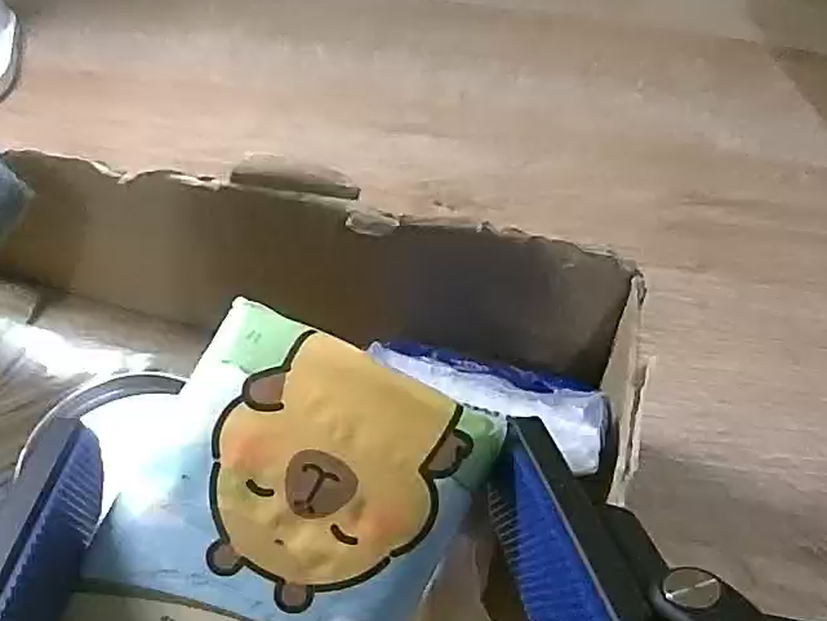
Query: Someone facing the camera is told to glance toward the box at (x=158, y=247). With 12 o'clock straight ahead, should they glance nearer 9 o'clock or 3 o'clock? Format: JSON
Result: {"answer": "3 o'clock"}
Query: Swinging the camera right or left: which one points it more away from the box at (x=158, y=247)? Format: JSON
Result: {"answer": "right"}
